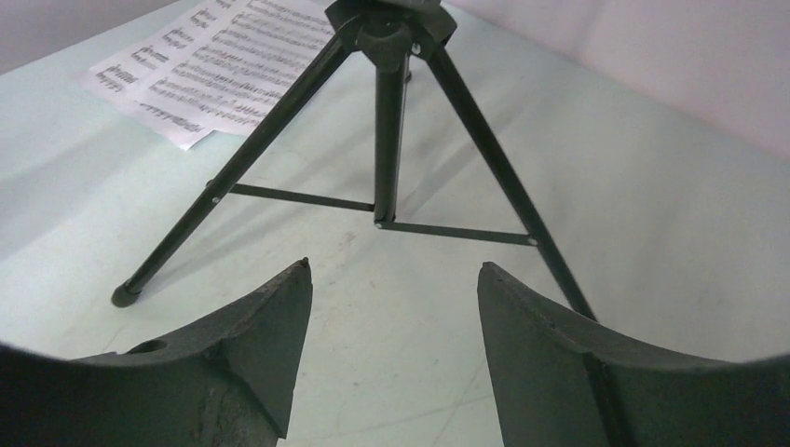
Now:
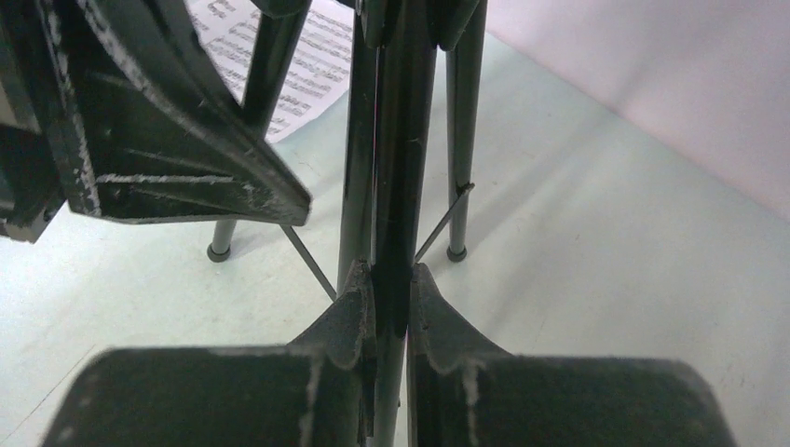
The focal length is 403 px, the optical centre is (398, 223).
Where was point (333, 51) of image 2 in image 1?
[310, 45]
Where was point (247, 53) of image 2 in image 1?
[231, 57]
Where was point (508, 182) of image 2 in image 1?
hidden
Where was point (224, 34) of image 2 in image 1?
[209, 43]
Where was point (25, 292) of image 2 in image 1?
[59, 288]
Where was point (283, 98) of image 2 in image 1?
[268, 94]
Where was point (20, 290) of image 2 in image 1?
[55, 286]
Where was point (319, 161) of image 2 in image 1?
[305, 147]
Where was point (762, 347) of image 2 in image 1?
[737, 270]
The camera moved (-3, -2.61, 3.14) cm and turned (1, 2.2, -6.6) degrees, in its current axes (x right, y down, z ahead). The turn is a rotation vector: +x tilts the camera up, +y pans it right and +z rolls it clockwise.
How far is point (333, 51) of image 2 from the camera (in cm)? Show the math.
In image 1: (310, 45)
Lens distortion: small
Corrected for the turn = (310, 45) rotated by (-1, -2.2, 6.6) degrees = (315, 42)
Parallax in x = 315 - 333 = -18 px
Pixels from centre = 315 - 398 = -83 px
Depth = (focal length * move right - pixels from centre * move ahead) / parallax = (403 * (-3) - (-83) * 3.14) / (-18) = (-1209 - (-260.62)) / (-18) = -948.38 / (-18) = 52.7 cm
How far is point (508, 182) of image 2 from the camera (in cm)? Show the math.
In image 1: hidden, so can't triangulate
Depth ≈ 45.3 cm
